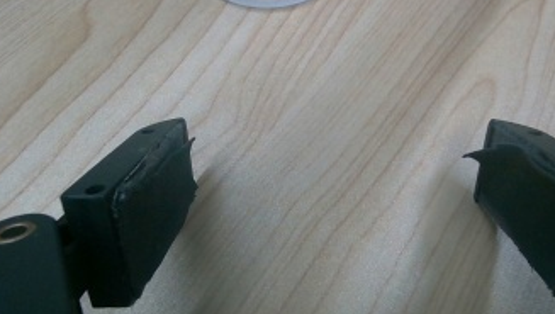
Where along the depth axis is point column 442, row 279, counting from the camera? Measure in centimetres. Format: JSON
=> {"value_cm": 9.0}
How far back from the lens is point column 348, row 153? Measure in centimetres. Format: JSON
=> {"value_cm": 10.5}
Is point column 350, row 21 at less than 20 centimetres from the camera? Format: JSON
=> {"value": true}
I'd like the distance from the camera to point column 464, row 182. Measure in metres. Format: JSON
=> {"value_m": 0.099}
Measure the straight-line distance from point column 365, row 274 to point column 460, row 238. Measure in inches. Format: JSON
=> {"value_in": 1.1}
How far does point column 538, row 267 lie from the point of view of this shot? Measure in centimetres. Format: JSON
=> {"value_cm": 6.8}
